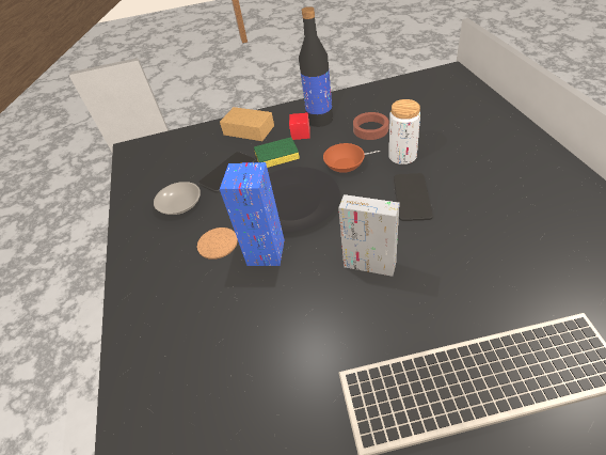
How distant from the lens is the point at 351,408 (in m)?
0.639

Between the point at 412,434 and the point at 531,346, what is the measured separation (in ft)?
0.806

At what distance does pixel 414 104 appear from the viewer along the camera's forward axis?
954 mm

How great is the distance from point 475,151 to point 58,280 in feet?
6.775

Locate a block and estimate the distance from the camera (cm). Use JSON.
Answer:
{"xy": [299, 126], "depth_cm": 113.5}

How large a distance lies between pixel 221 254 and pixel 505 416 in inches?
23.63

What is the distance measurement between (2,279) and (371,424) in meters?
2.296

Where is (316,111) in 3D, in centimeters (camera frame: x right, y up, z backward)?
(3.8, 32.0, -116.0)

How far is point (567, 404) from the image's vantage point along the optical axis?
60.5 cm

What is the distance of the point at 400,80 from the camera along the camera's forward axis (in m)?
1.319

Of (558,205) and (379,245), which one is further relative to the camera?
(558,205)

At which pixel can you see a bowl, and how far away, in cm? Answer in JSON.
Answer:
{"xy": [344, 157], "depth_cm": 107.8}

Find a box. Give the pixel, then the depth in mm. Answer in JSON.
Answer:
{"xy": [369, 234], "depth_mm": 745}

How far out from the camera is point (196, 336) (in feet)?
2.556

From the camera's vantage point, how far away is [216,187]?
105.2cm

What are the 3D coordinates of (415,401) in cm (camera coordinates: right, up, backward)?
(17.2, -26.4, -63.3)

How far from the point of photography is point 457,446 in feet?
1.950

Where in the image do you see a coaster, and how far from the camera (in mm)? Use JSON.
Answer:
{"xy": [217, 242], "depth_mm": 929}

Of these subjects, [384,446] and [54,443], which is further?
[54,443]

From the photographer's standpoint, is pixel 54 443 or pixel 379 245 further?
pixel 54 443

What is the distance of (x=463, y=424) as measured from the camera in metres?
0.601
